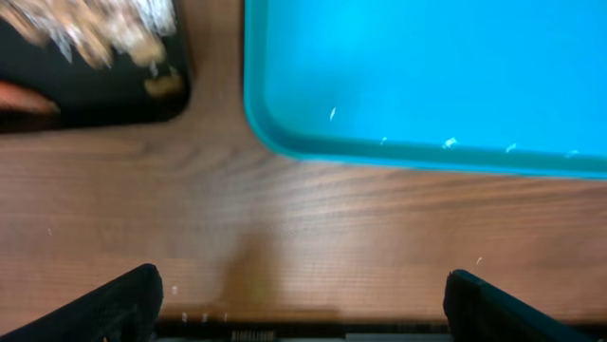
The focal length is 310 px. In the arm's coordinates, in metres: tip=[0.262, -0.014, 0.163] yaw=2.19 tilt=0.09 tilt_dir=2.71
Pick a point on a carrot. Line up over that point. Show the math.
Carrot: at (24, 95)
Going straight down, the gripper lands at: (288, 131)
Gap right in the picture: about -0.184 m
Gap up in the picture: about 0.030 m
Picture right, in the arm's axes = (cos(yaw), sin(yaw)) = (cos(2.19), sin(2.19)) = (-0.580, 0.814)
Picture up, in the arm's axes = (-sin(yaw), cos(yaw)) = (-0.814, -0.580)
Move = gap right * picture right + gap up * picture up = -0.184 * (-0.580, 0.814) + 0.030 * (-0.814, -0.580) = (0.082, -0.167) m
Target = tip + move = (0.262, -0.014) + (0.082, -0.167) = (0.344, -0.181) m
Length of the move = sqrt(0.082^2 + (-0.167)^2) = 0.186 m
Lined up before moving (within 0.02 m)? 0.186 >= 0.02, so no
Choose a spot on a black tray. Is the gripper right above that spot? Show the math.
Black tray: at (115, 90)
Going straight down, the gripper lands at: (288, 131)
Gap right in the picture: about -0.127 m
Gap up in the picture: about 0.032 m
Picture right, in the arm's axes = (cos(yaw), sin(yaw)) = (cos(2.19), sin(2.19)) = (-0.580, 0.814)
Picture up, in the arm's axes = (-sin(yaw), cos(yaw)) = (-0.814, -0.580)
Move = gap right * picture right + gap up * picture up = -0.127 * (-0.580, 0.814) + 0.032 * (-0.814, -0.580) = (0.048, -0.122) m
Target = tip + move = (0.262, -0.014) + (0.048, -0.122) = (0.310, -0.136) m
Length of the move = sqrt(0.048^2 + (-0.122)^2) = 0.131 m
Lined up (within 0.02 m)? 0.131 >= 0.02, so no
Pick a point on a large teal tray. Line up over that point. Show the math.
Large teal tray: at (427, 76)
Going straight down, the gripper lands at: (288, 131)
Gap right in the picture: about 0.108 m
Gap up in the picture: about 0.042 m
Picture right, in the arm's axes = (cos(yaw), sin(yaw)) = (cos(2.19), sin(2.19)) = (-0.580, 0.814)
Picture up, in the arm's axes = (-sin(yaw), cos(yaw)) = (-0.814, -0.580)
Move = gap right * picture right + gap up * picture up = 0.108 * (-0.580, 0.814) + 0.042 * (-0.814, -0.580) = (-0.097, 0.064) m
Target = tip + move = (0.262, -0.014) + (-0.097, 0.064) = (0.165, 0.050) m
Length of the move = sqrt((-0.097)^2 + 0.064^2) = 0.116 m
Lined up before moving (within 0.02 m)? 0.116 >= 0.02, so no
